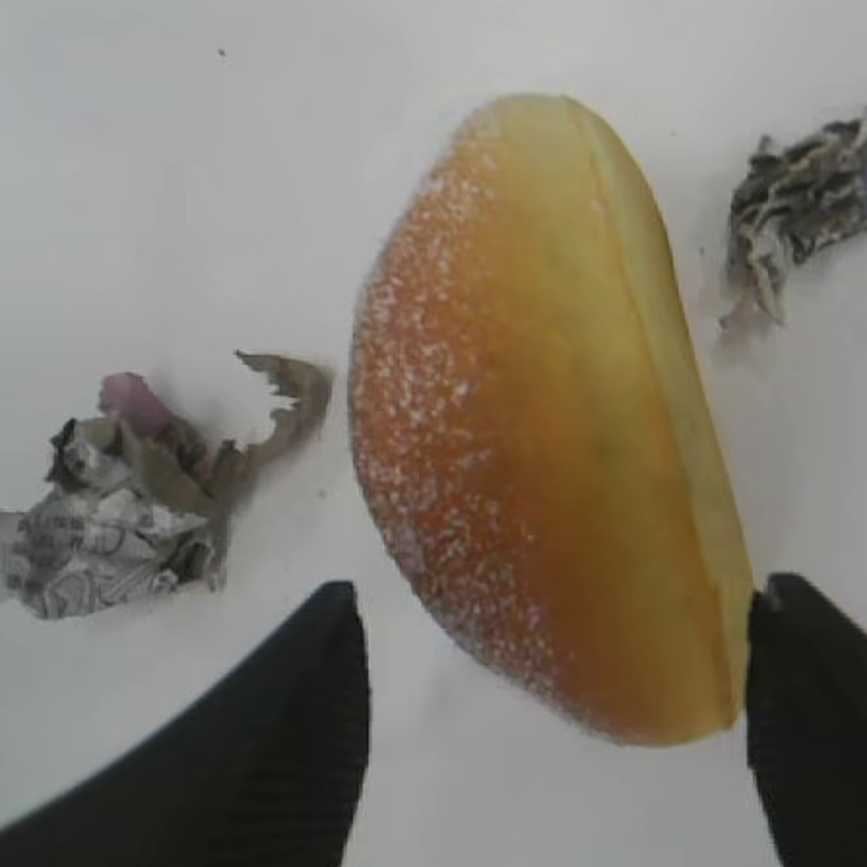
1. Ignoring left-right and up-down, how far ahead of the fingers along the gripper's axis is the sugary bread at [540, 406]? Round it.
0.03 metres from the fingertips.
